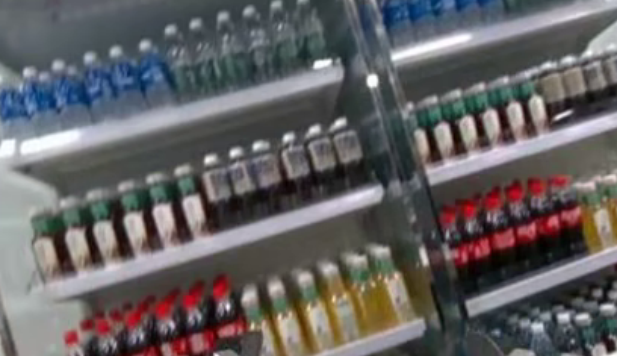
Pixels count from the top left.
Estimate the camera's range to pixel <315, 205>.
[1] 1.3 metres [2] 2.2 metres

1

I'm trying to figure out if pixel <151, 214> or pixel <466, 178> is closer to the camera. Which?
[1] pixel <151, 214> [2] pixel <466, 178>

1

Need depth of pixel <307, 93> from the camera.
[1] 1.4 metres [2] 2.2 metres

1

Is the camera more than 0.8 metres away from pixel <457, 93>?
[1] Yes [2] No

1

